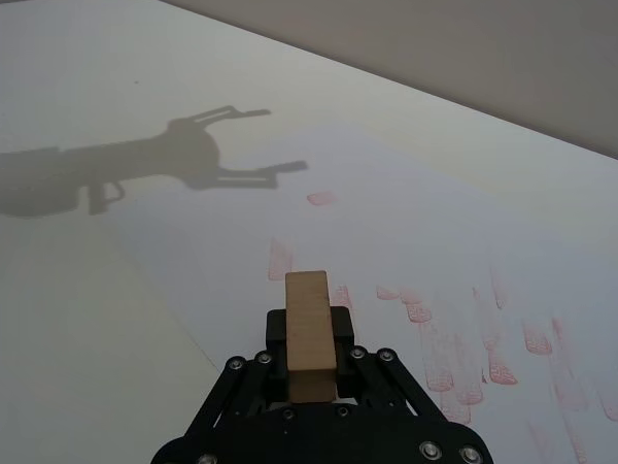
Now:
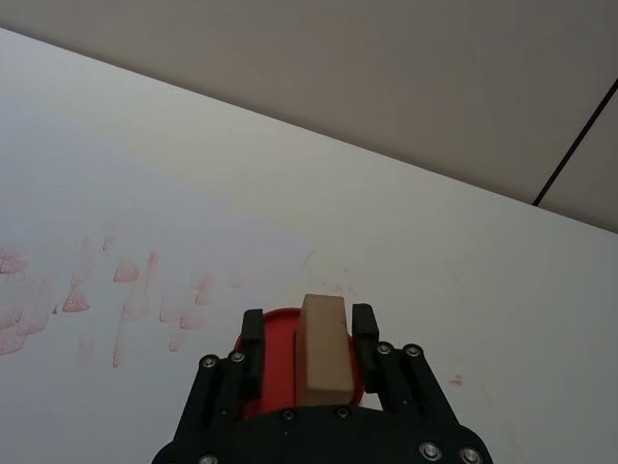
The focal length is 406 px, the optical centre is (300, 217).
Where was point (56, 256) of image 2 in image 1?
[458, 309]
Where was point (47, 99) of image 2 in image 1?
[383, 125]
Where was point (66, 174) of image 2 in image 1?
[433, 212]
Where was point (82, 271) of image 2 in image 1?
[491, 333]
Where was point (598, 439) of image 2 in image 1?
out of view
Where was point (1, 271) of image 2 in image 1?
[411, 319]
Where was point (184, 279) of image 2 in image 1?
[610, 364]
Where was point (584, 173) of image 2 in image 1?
out of view
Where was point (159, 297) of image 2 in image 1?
[588, 382]
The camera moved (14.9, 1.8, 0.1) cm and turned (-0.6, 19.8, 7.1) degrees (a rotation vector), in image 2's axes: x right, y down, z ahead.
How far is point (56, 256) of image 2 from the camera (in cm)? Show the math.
Same point in image 1: (458, 309)
Lens distortion: small
Corrected for the turn = (458, 309) rotated by (0.6, -19.8, -7.1) degrees = (319, 288)
Shift in x = 319 - 56 = 263 px
Pixels from centre = 319 - 300 = 19 px
Depth = (focal length * move right - pixels from centre * move ahead) / shift = (406 * 14.9 - 19 * 0.1) / 263 = (6049.4 - 1.9) / 263 = 6047.5 / 263 = 23.0 cm
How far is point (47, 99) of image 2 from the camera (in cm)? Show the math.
Same point in image 1: (383, 125)
Lens distortion: small
Corrected for the turn = (383, 125) rotated by (0.6, -19.8, -7.1) degrees = (229, 120)
Shift in x = 229 - 47 = 182 px
Pixels from centre = 229 - 300 = -71 px
Depth = (focal length * move right - pixels from centre * move ahead) / shift = (406 * 14.9 - (-71) * 0.1) / 182 = (6049.4 - (-7.1)) / 182 = 6056.5 / 182 = 33.3 cm
